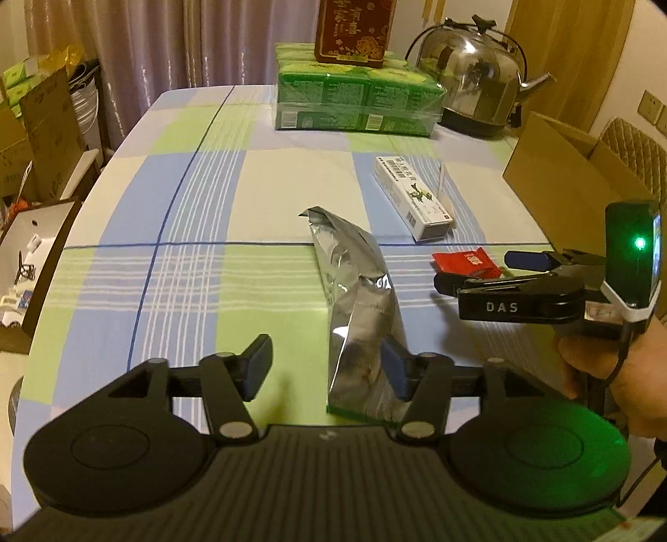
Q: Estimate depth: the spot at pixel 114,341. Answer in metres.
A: 0.208
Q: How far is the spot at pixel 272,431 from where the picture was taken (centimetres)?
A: 6.0
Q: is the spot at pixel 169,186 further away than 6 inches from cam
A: Yes
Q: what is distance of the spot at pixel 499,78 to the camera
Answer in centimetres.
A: 45.6
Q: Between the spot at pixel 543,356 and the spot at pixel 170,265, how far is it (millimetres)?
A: 369
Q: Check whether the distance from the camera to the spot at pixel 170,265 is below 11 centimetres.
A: No
